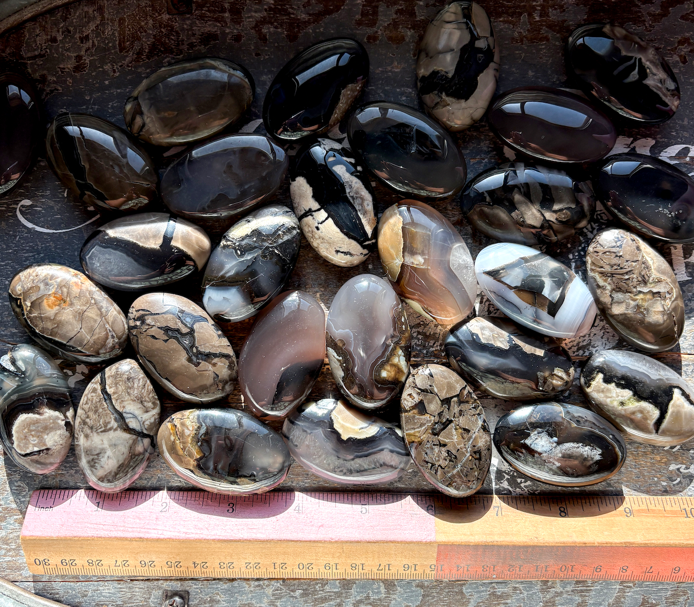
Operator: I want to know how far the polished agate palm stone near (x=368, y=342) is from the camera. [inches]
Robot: Roughly 7.7 inches from the viewpoint.
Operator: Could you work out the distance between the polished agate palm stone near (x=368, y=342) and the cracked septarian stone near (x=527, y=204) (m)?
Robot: My estimate is 0.080 meters.
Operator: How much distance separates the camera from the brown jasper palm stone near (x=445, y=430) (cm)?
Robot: That's 19.8 centimeters.
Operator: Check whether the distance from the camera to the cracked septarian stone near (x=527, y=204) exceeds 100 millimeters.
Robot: Yes
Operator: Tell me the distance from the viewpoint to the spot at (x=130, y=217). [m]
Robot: It's 0.200 meters away.
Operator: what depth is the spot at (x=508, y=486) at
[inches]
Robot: 8.5 inches from the camera.
